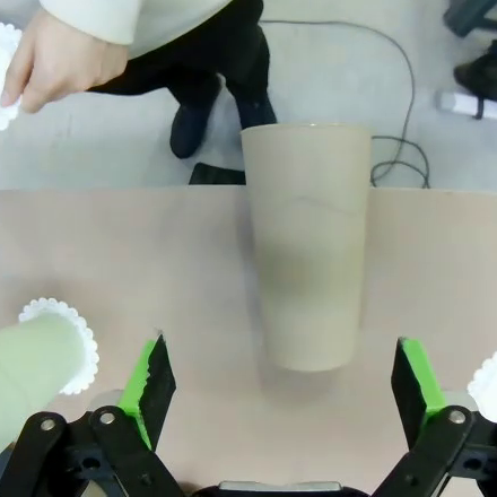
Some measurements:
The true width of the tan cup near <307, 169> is 7 centimetres.
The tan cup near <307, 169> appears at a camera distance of 23 centimetres.
